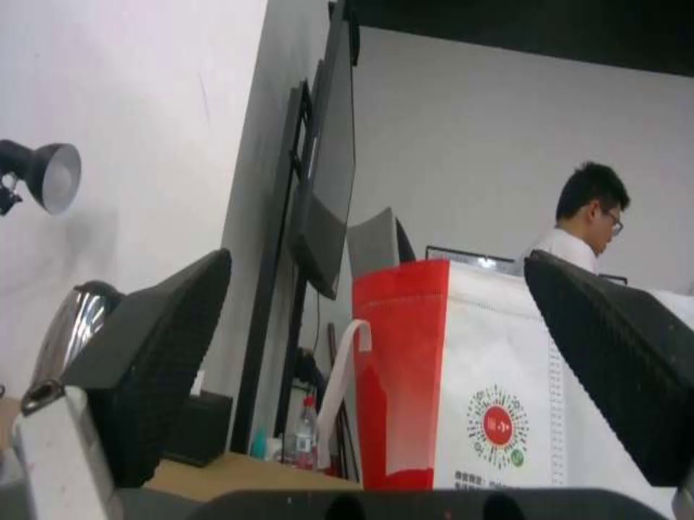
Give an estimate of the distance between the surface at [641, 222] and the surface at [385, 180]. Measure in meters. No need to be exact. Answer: 2.2 m
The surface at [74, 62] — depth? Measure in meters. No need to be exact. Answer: 1.0 m
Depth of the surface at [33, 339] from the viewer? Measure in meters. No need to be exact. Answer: 0.9 m
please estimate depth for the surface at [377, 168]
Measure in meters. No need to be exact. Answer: 3.2 m
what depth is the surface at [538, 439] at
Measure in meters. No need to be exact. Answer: 0.3 m
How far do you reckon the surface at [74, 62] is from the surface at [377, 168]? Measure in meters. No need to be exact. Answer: 2.4 m
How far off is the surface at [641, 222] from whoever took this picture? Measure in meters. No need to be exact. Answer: 3.0 m
